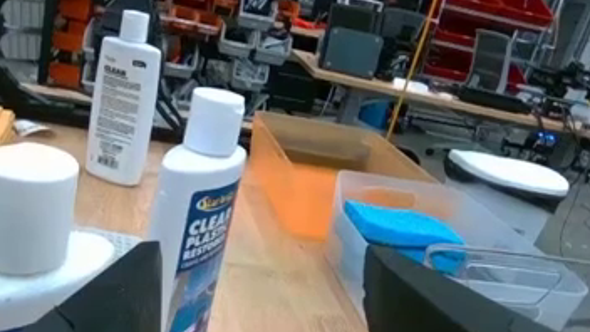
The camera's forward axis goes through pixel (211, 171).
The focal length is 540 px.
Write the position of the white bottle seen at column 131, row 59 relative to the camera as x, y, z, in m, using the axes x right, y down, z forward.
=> (-0.085, -0.115, 0.542)
